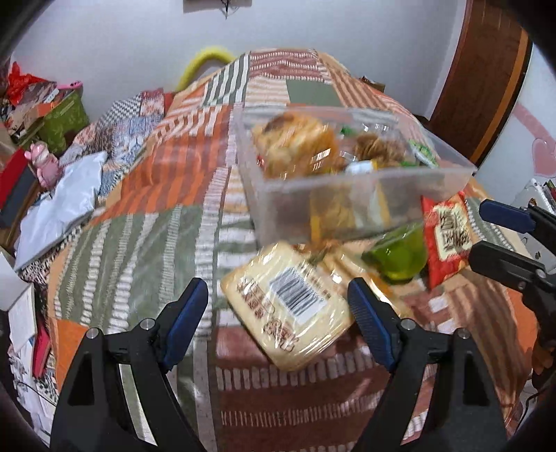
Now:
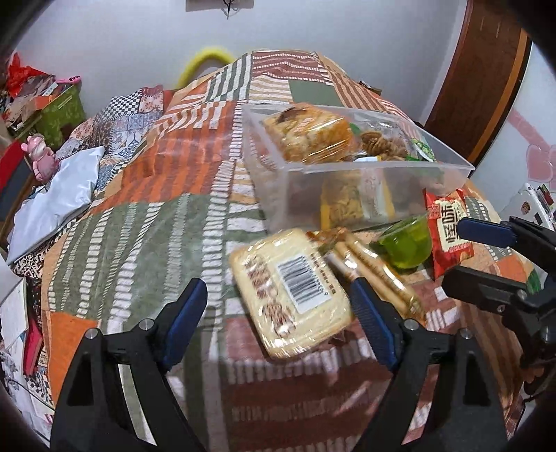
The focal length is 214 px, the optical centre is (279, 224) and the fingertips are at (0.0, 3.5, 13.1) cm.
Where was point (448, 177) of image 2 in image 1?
[449, 180]
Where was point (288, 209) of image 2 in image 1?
[277, 220]
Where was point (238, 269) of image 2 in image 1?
[231, 292]
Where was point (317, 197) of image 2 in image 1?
[307, 207]
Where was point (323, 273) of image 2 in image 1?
[315, 279]
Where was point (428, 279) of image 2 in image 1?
[424, 290]
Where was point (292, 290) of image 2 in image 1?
[288, 304]
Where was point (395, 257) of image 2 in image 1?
[388, 267]
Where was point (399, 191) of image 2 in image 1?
[397, 195]
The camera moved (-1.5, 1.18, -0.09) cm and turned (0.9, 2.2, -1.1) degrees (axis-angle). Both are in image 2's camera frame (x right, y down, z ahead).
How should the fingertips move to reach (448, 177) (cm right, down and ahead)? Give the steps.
In image 1: (449, 180)
Lens distortion: too large to triangulate
Depth: about 16.7 cm
Right of the camera: about 17.7 cm
Down from the camera: about -4.9 cm
From the fingertips = (right, down, depth) - fingertips = (17.7, -4.9, 16.7) - (0.0, 3.5, 13.1) = (17.7, -8.4, 3.6) cm
Would the fingertips close on that exact spot? no
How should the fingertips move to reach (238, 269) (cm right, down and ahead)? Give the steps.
In image 1: (231, 292)
Lens distortion: too large to triangulate
Depth: about 12.3 cm
Right of the camera = (x - centre x) * depth / focal length = (238 - 279) * 12.3 / 214 = -2.4 cm
Down from the camera = (y - centre y) * depth / focal length = (269 - 224) * 12.3 / 214 = 2.6 cm
From the fingertips = (right, down, depth) - fingertips = (-2.4, 2.6, 12.3) - (0.0, 3.5, 13.1) = (-2.4, -0.9, -0.8) cm
Would the fingertips close on that exact spot? maybe
